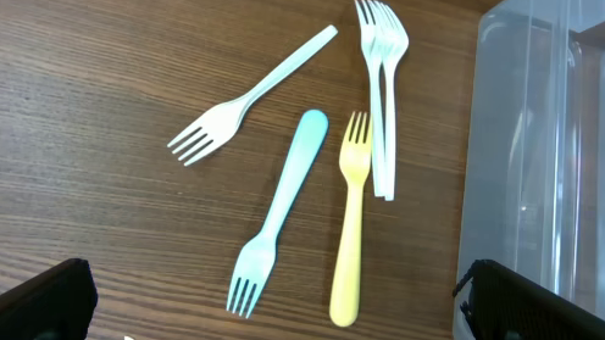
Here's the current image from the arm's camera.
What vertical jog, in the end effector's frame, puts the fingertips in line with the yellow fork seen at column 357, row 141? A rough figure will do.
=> 0.07 meters down
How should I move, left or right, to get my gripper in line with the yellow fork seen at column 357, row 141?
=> right
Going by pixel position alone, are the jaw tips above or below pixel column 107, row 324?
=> above
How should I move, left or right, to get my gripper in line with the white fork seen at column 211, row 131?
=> left
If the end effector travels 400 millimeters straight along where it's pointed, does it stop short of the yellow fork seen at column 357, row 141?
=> no
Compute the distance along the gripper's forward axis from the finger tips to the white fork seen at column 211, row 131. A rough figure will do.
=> 0.19 meters
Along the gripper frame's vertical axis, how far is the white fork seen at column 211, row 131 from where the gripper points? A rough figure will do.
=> 0.05 meters down
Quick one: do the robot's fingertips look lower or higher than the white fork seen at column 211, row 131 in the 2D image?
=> lower
